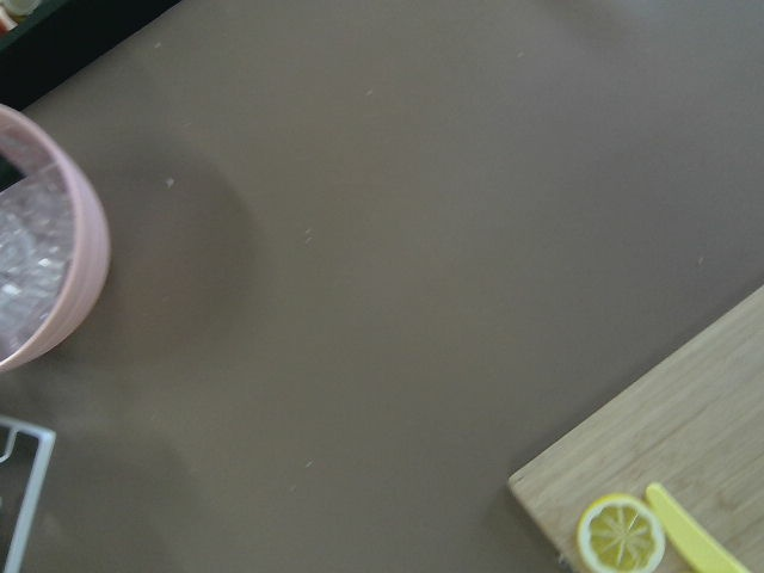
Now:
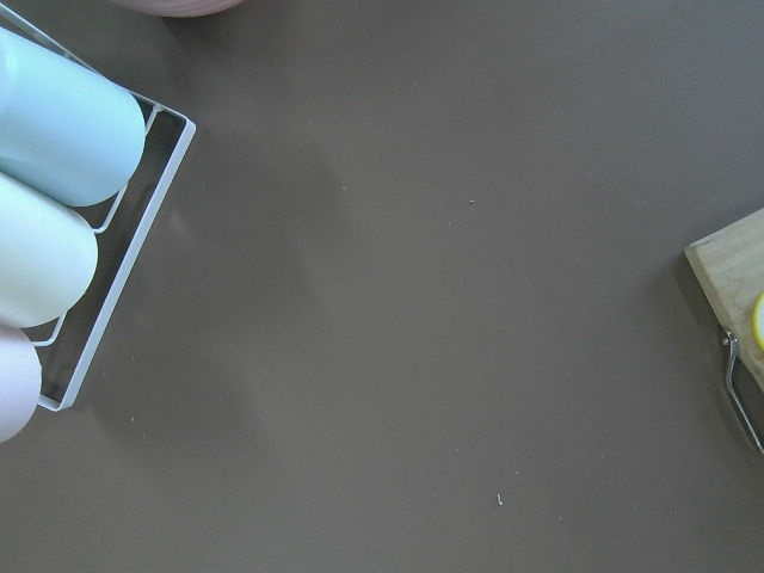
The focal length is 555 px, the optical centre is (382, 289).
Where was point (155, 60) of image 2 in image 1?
[11, 378]
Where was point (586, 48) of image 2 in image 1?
[387, 304]
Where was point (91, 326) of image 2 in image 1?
out of view
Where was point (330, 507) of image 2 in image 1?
out of view
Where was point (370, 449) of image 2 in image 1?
out of view
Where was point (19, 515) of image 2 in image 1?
out of view
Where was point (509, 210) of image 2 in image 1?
[343, 467]
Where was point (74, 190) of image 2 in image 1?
out of view
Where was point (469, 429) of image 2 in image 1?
out of view
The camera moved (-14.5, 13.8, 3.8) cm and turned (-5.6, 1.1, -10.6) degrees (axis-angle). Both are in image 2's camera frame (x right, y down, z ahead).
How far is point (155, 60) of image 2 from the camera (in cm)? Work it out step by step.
In image 1: (11, 378)
Lens distortion: small
Without the rotation = (11, 378) rotated by (5.6, -1.1, 10.6) degrees = (-8, 253)
Shift in y = 253 - 60 = 193 px
Pixels from centre = 253 - 289 = -36 px
Depth = (focal length * move down - pixels from centre * move ahead) / shift = (555 * 13.8 - (-36) * 3.8) / 193 = (7659 - (-136.8)) / 193 = 7795.8 / 193 = 40.4 cm
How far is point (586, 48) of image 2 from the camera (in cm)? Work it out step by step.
In image 1: (387, 304)
Lens distortion: small
Without the rotation = (387, 304) rotated by (5.6, -1.1, 10.6) degrees = (379, 250)
Shift in x = 379 - 586 = -207 px
Pixels from centre = 379 - 382 = -3 px
Depth = (focal length * move right - pixels from centre * move ahead) / shift = (555 * (-14.5) - (-3) * 3.8) / (-207) = (-8047.5 - (-11.4)) / (-207) = -8036.1 / (-207) = 38.8 cm
